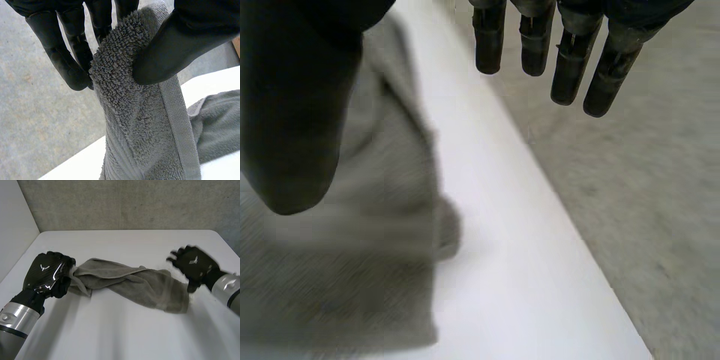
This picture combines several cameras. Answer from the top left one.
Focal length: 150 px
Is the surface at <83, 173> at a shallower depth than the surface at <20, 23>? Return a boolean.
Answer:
true
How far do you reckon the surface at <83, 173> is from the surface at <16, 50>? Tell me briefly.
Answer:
About 58.0 cm apart.
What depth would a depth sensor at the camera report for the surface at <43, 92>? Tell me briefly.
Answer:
Looks like 65.8 cm.
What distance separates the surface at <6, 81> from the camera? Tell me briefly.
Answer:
61.1 cm, roughly.
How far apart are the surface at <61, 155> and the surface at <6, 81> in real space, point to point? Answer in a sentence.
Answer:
It comes to 39.4 cm.
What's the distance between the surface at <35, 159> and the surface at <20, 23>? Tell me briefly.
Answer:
Approximately 60.3 cm.
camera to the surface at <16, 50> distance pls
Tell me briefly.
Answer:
Estimated at 63.7 cm.
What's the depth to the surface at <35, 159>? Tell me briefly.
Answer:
Around 61.6 cm.
